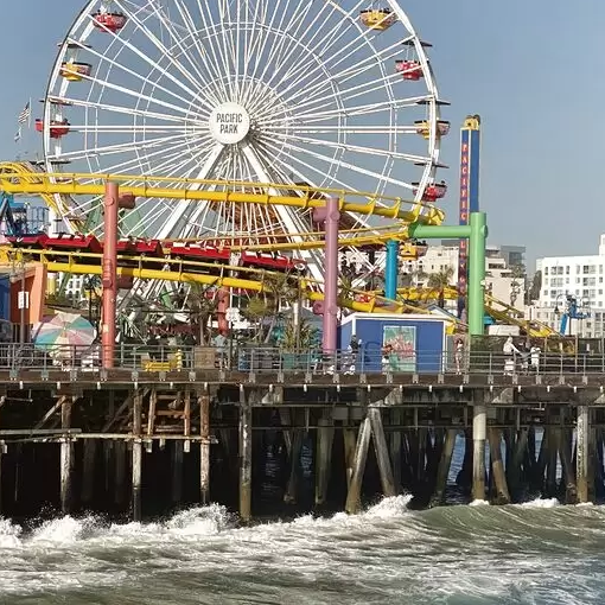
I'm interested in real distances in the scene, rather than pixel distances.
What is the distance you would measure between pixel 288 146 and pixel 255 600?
138ft

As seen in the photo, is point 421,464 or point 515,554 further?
point 421,464

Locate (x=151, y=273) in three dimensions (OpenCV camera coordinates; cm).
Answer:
(-702, -135, 6392)

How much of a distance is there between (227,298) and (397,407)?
20.8 meters

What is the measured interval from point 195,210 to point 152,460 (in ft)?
64.7

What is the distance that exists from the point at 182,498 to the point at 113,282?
27.7 feet

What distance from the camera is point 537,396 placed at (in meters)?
50.8

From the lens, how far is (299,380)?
46.9 m

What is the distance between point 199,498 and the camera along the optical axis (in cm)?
5096

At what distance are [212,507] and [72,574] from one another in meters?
9.98

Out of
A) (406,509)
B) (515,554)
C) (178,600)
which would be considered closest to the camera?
(178,600)

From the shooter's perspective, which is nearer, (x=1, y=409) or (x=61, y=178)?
(x=1, y=409)

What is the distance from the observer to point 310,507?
50.6 meters

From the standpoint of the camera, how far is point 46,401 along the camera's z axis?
4557 cm

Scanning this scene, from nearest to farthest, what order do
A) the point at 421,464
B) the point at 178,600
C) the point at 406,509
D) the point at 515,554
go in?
the point at 178,600 → the point at 515,554 → the point at 406,509 → the point at 421,464

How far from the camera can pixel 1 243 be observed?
66.9 metres

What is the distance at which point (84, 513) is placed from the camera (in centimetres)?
4594

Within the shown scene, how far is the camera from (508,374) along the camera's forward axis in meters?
51.0

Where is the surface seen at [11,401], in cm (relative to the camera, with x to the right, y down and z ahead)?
(-964, 328, 4548)

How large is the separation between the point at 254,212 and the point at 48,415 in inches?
1299

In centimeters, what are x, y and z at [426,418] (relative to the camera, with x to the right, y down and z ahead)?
(483, 451, 5391)

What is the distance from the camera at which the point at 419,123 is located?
7265 centimetres

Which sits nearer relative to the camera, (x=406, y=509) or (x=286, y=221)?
(x=406, y=509)
